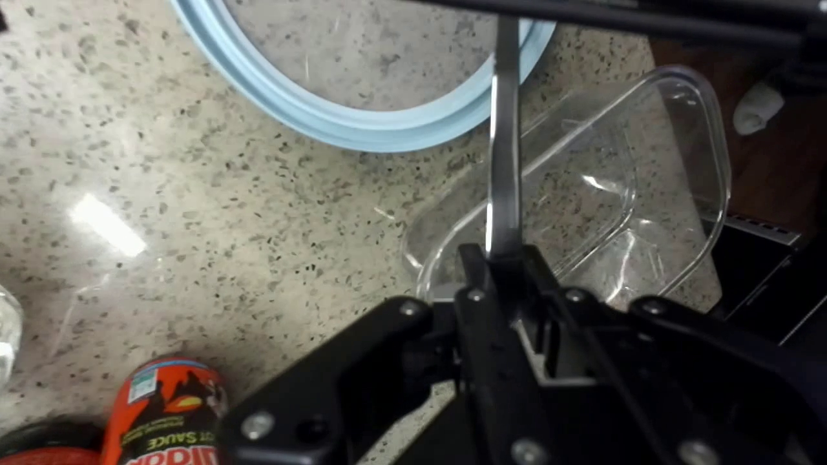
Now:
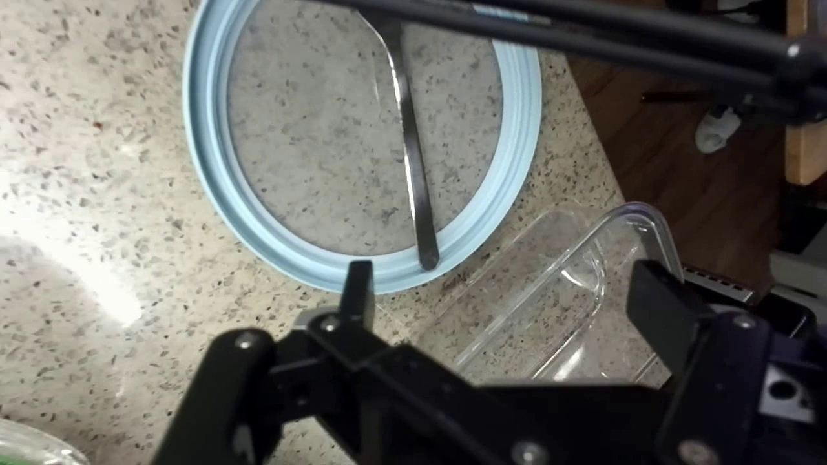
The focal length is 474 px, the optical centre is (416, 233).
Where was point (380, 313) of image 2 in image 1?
[374, 186]
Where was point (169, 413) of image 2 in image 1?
[119, 266]
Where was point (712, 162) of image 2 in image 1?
[751, 142]
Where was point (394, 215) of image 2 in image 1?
[395, 64]
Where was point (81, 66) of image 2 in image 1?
out of view
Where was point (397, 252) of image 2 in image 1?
[396, 111]
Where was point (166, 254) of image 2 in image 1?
[117, 61]
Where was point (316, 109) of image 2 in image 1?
out of view
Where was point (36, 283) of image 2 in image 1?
out of view
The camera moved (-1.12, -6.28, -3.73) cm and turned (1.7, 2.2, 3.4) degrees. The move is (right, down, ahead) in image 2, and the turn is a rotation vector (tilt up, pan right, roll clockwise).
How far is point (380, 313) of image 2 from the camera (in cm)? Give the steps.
Same point in image 1: (374, 186)
Lens distortion: small
With the camera's turn undone = (374, 186) rotated by (-1.7, -2.2, -3.4) degrees = (353, 203)
Disparity in y = 203 - 313 = -110 px
Pixels from centre = 203 - 233 = -30 px
Depth = (focal length × move down - pixels from centre × move ahead) / disparity = (474 × (-6.28) - (-30) × (-3.73)) / (-110) = (-2976.72 - 111.9) / (-110) = -3088.62 / (-110) = 28.1 cm
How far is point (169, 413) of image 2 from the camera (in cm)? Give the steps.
Same point in image 1: (119, 266)
Lens distortion: small
With the camera's turn undone = (119, 266) rotated by (-1.7, -2.2, -3.4) degrees = (95, 300)
Disparity in y = 300 - 413 = -113 px
Pixels from centre = 300 - 233 = 67 px
Depth = (focal length × move down - pixels from centre × move ahead) / disparity = (474 × (-6.28) - 67 × (-3.73)) / (-113) = (-2976.72 - (-249.91)) / (-113) = -2726.81 / (-113) = 24.1 cm
